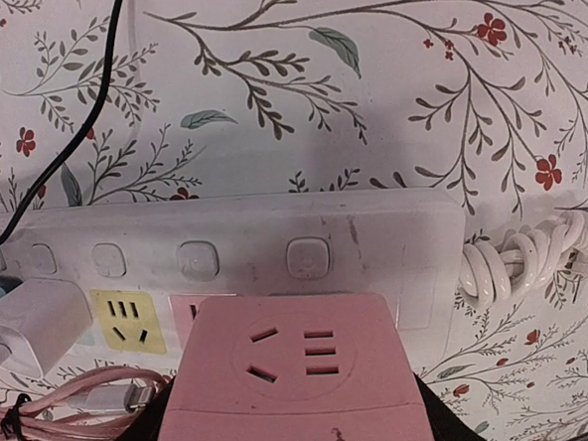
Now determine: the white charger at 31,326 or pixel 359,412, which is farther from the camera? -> the white charger at 31,326
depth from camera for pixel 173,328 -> 13.6 centimetres
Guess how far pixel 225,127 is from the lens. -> 13.9 centimetres
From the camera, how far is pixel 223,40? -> 12.7 centimetres
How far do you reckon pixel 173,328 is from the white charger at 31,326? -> 6.2 centimetres
